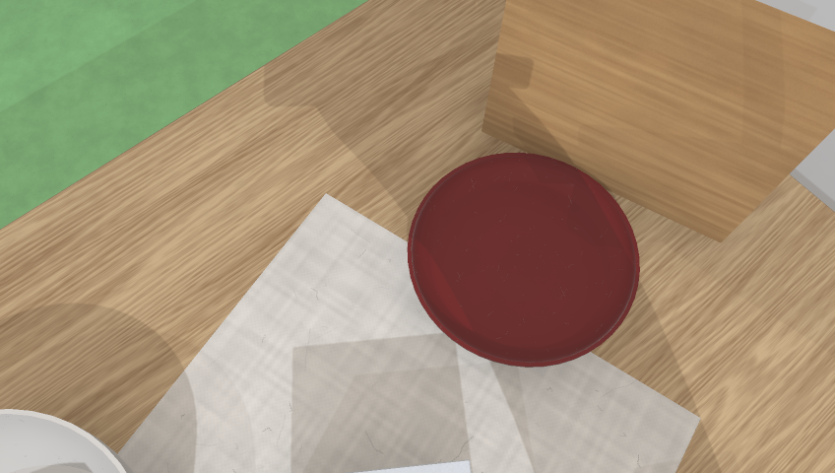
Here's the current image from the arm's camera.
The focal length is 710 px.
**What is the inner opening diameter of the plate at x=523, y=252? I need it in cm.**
approximately 12.9 centimeters

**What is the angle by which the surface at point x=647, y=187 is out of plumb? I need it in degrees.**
approximately 0 deg

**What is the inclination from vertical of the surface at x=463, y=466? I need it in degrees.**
approximately 89 deg

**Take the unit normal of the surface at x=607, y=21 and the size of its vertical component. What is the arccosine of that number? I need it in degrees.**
approximately 0 deg

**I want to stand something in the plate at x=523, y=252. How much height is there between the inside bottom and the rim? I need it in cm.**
approximately 1.2 centimeters

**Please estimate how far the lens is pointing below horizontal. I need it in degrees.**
approximately 65 deg

